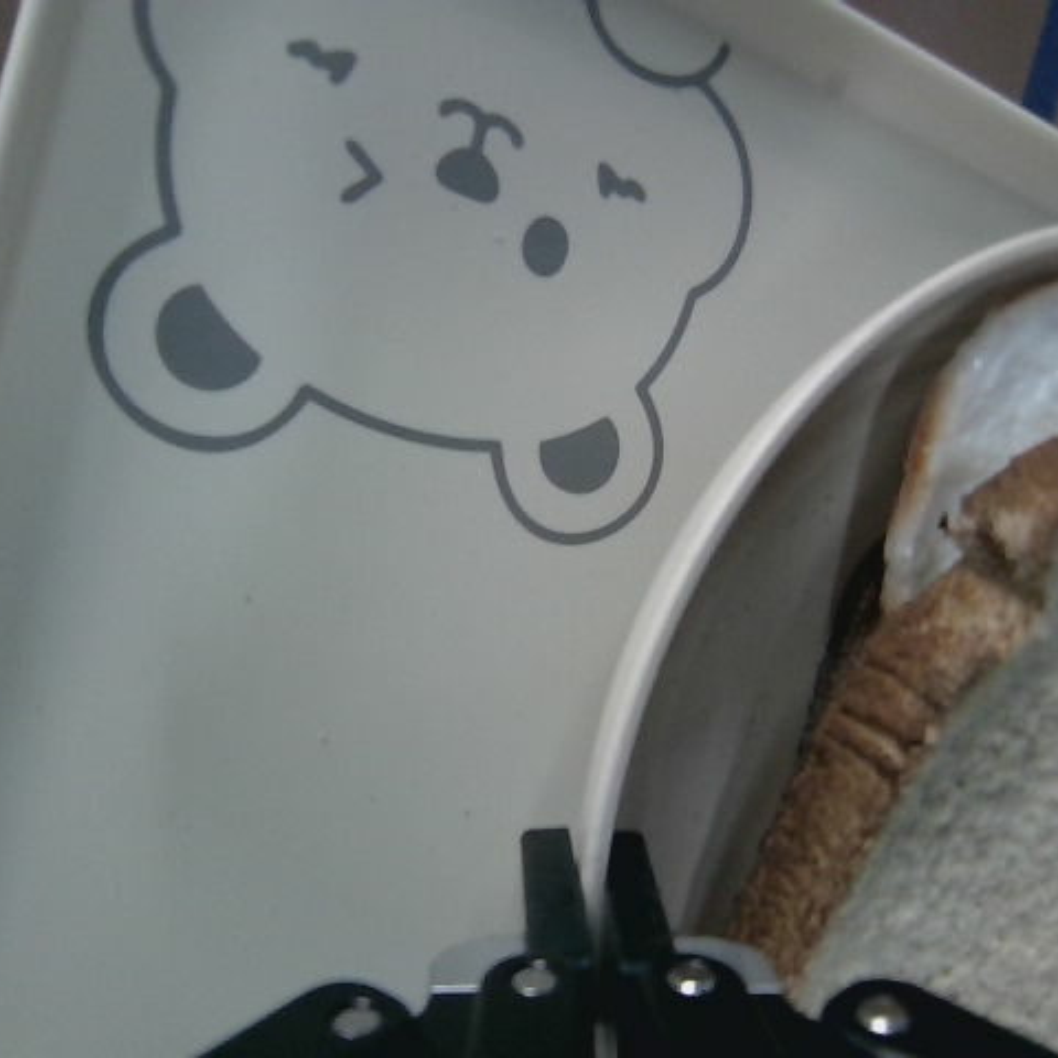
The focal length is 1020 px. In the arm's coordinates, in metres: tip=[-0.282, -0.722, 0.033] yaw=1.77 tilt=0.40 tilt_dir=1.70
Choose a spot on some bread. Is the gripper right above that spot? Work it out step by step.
Bread: pixel (990, 732)
Going straight down, the gripper lands at: (508, 830)
Gap right in the image ~ 0.048 m
Gap up in the image ~ 0.031 m
Image right, in the arm's axes = (cos(yaw), sin(yaw)) = (cos(1.77), sin(1.77)) = (-0.198, 0.980)
Image up, in the arm's axes = (-sin(yaw), cos(yaw)) = (-0.980, -0.198)
Move = gap right * image right + gap up * image up = 0.048 * (-0.198, 0.980) + 0.031 * (-0.980, -0.198) = (-0.040, 0.041) m
Goal = tip + move = (-0.282, -0.722) + (-0.040, 0.041) = (-0.322, -0.681) m
Distance to move = sqrt((-0.040)**2 + 0.041**2) = 0.057 m
Lined up (within 0.02 m)? 0.057 >= 0.02, so no
